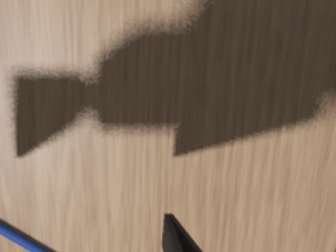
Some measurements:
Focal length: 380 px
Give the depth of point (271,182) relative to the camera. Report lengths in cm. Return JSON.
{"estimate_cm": 19.5}
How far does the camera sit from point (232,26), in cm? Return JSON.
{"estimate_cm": 16.9}
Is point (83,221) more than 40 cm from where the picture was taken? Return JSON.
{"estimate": false}
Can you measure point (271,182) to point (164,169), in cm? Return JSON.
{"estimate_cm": 5.3}
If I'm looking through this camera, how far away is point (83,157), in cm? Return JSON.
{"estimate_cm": 17.2}
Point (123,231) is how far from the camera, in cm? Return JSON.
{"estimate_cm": 18.8}
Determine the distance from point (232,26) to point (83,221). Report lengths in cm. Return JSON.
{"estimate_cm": 11.2}
